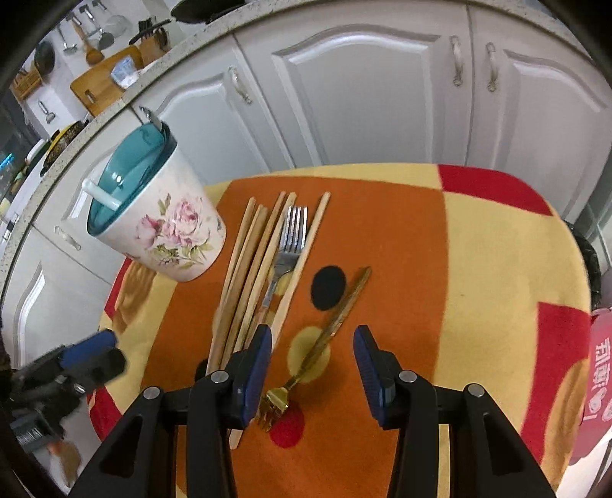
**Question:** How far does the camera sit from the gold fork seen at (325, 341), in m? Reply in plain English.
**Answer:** The gold fork seen at (325, 341) has a depth from the camera of 0.16 m.

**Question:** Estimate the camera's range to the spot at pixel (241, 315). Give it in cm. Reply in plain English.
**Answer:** The spot at pixel (241, 315) has a depth from the camera of 19 cm.

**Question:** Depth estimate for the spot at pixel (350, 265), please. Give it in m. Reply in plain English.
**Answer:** The depth of the spot at pixel (350, 265) is 0.18 m.

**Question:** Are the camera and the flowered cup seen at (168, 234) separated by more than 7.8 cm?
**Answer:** Yes.

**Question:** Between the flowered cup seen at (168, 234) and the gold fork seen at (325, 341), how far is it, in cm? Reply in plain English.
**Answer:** The vector from the gold fork seen at (325, 341) to the flowered cup seen at (168, 234) has a length of 15 cm.

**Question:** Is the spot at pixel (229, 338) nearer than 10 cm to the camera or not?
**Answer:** No.

